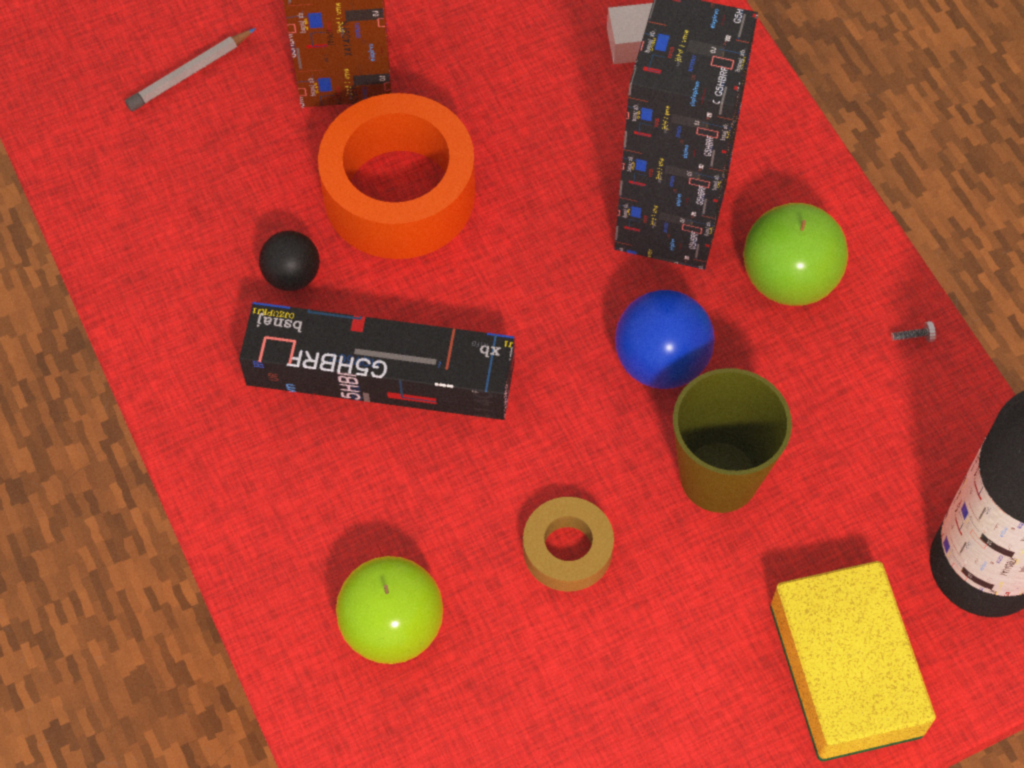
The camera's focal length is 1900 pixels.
What distance is the spot at [444, 365] from the camera at, in meters? Leave out the unit. -> 1.28
Distance, the spot at [782, 535] to the spot at [448, 177], in meters? Leave out the unit. -> 0.34
Pick the nearer of the spot at [956, 171] and the spot at [782, 535]. -> spot at [782, 535]
